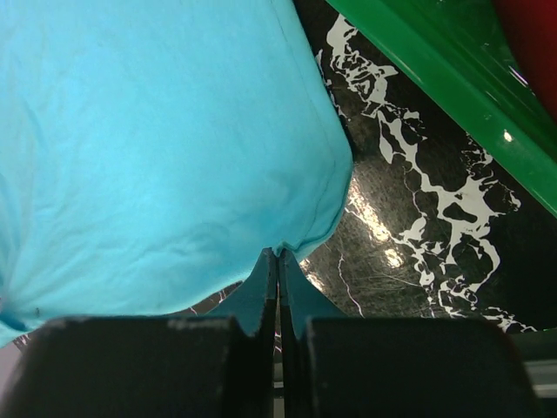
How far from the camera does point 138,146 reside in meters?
0.247

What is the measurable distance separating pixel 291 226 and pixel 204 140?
0.080 metres

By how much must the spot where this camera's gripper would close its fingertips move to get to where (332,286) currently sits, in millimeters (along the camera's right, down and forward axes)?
(40, 36, 108)

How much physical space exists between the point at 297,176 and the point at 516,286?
14.4 centimetres

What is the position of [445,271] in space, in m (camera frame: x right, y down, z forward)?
(0.102, 0.037, 0.212)

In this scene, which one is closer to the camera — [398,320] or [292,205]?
[398,320]

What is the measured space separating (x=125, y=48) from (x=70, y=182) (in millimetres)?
135

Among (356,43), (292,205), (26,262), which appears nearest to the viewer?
(356,43)

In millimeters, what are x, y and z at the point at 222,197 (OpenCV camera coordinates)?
(-41, -11, 232)

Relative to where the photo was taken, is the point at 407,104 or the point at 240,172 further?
the point at 240,172

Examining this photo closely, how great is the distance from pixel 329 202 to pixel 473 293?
107mm

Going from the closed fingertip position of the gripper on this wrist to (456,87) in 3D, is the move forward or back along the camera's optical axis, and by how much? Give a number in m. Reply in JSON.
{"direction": "back", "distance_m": 0.037}

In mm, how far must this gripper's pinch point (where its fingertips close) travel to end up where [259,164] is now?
82

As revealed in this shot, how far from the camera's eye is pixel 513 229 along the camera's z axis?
184mm

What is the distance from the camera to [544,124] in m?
0.149

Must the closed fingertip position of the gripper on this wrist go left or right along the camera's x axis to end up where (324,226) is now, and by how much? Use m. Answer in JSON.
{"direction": "right", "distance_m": 0.028}

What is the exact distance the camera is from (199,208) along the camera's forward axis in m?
0.244

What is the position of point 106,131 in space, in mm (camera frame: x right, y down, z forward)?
(-131, -61, 252)

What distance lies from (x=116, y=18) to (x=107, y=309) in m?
0.255

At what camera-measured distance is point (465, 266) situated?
205 millimetres

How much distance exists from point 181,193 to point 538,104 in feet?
0.697

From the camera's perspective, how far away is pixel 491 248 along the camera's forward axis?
194 millimetres

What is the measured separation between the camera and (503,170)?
0.173m

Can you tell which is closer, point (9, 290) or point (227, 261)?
point (227, 261)

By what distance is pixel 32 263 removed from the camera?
1.186ft

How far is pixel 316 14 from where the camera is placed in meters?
0.179

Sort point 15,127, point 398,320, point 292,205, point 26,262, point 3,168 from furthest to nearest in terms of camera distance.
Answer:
1. point 26,262
2. point 3,168
3. point 15,127
4. point 292,205
5. point 398,320
